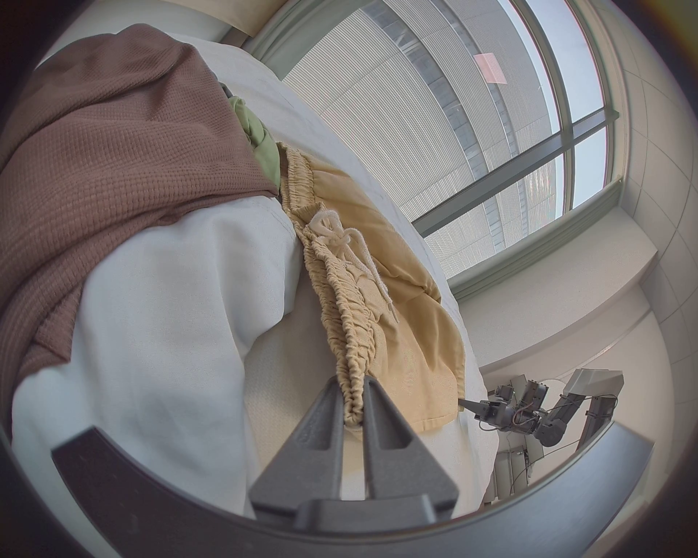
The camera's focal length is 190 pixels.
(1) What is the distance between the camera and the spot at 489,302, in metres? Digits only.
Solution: 1.688
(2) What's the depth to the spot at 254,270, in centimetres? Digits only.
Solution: 9.0
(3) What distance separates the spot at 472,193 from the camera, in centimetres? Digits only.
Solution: 114.5
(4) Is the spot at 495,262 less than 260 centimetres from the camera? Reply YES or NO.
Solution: YES
